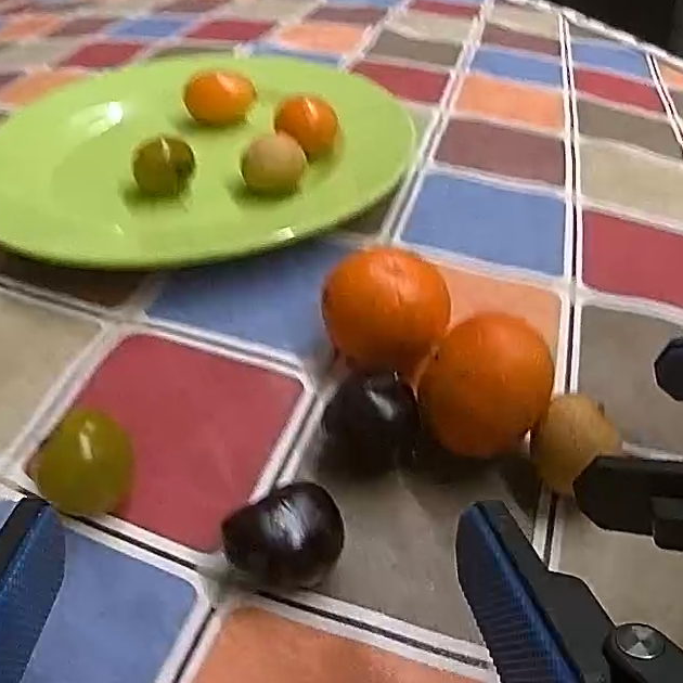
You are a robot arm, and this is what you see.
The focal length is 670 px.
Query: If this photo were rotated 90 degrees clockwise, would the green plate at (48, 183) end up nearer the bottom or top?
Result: top
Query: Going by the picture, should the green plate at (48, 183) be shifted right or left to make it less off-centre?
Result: right
